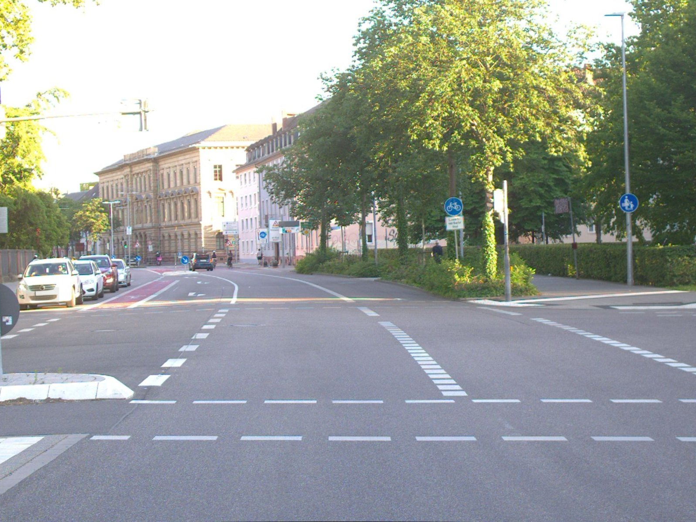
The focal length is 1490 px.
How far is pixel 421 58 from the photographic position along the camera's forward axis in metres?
42.1

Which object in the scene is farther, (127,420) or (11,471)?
(127,420)

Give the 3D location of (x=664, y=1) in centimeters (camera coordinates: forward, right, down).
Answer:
(5450, 1153, -942)

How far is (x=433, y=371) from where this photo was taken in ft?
61.9

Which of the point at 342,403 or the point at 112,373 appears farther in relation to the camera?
the point at 112,373

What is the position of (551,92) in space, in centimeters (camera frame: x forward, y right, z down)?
(4408, 602, -495)

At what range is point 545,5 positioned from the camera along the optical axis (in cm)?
4285

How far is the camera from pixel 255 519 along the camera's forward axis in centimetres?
852

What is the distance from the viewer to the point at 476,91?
40257 mm

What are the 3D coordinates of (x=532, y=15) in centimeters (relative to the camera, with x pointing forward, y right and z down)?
(4306, 533, -702)

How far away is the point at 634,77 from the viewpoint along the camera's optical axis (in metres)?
54.6

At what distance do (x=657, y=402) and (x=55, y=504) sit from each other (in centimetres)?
785

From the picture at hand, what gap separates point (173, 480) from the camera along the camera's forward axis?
1000cm

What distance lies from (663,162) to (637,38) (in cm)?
402

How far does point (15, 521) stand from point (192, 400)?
6.99 metres

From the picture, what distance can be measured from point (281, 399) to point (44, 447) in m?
4.22

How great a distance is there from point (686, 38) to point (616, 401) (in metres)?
35.6

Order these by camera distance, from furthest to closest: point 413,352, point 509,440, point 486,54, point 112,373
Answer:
point 486,54, point 413,352, point 112,373, point 509,440

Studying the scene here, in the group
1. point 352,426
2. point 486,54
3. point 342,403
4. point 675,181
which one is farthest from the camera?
point 675,181

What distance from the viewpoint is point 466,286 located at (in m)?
46.0

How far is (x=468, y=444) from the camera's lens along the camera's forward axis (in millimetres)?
11970

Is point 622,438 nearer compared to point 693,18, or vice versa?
point 622,438

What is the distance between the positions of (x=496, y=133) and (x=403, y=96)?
134 inches
